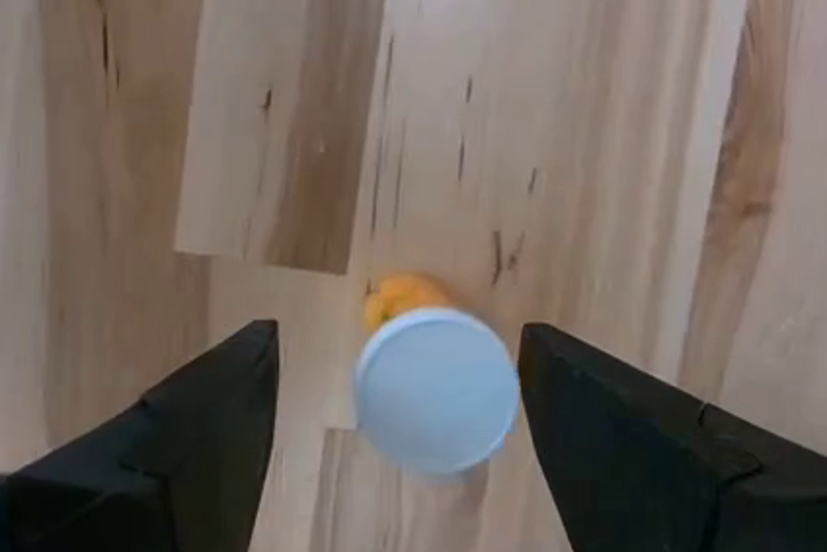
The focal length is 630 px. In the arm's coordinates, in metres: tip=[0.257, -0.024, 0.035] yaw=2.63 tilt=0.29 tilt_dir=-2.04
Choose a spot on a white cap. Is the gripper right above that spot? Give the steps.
White cap: at (437, 375)
Spot straight below the gripper: (412, 353)
Gap right in the image ~ 0.004 m
Gap up in the image ~ -0.001 m
Image right, in the arm's axes = (cos(yaw), sin(yaw)) = (cos(2.63), sin(2.63)) = (-0.872, 0.490)
Image up, in the arm's axes = (-sin(yaw), cos(yaw)) = (-0.490, -0.872)
Move = gap right * image right + gap up * image up = 0.004 * (-0.872, 0.490) + (-0.001) * (-0.490, -0.872) = (-0.003, 0.003) m
Goal = tip + move = (0.257, -0.024) + (-0.003, 0.003) = (0.254, -0.021) m
Length of the move = sqrt((-0.003)**2 + 0.003**2) = 0.004 m
Lined up (within 0.02 m)? 0.004 < 0.02, so yes
